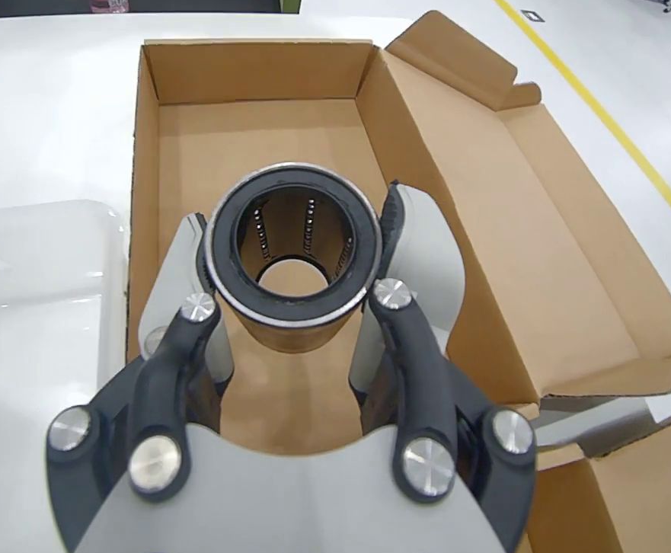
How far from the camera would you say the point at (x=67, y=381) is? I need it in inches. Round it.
The depth is 9 in.
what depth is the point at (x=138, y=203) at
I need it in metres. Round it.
It's about 0.23 m away.
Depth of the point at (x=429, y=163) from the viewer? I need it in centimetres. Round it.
The point at (x=429, y=163) sits about 28 cm away.
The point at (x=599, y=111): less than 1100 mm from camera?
no
